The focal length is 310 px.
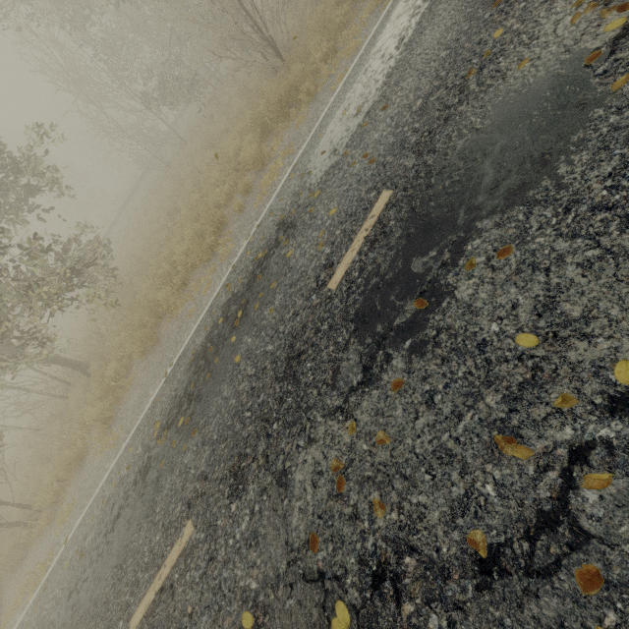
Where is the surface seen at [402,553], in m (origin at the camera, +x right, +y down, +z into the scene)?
(0.65, 1.76, 2.32)

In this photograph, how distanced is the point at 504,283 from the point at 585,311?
0.58m

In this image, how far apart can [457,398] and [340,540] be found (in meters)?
1.55

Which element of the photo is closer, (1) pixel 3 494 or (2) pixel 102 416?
(2) pixel 102 416

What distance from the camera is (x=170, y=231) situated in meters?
13.1

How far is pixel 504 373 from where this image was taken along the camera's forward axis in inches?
92.8

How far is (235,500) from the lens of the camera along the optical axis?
3.65 metres

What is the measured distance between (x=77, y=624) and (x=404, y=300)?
6.96 meters

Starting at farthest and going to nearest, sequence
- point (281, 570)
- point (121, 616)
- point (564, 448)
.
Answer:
point (121, 616)
point (281, 570)
point (564, 448)

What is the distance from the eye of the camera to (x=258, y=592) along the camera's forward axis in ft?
9.69

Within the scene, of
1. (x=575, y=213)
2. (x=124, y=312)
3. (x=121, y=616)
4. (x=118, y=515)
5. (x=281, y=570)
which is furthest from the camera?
(x=124, y=312)

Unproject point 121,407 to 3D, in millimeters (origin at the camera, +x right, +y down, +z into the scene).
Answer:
(-5234, 2517, 8523)

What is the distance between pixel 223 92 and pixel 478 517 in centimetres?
2134

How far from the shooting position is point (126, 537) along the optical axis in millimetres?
4980

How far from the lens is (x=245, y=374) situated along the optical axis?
4613 mm

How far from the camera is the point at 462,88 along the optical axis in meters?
3.99

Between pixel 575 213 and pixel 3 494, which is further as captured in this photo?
pixel 3 494

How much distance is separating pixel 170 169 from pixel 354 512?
23140mm

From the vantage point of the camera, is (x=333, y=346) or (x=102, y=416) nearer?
(x=333, y=346)

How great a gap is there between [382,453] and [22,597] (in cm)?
1043

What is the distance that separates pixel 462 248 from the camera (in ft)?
9.93

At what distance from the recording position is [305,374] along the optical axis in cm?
375

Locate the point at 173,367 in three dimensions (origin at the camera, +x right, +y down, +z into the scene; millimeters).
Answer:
(-3064, 1142, 6832)
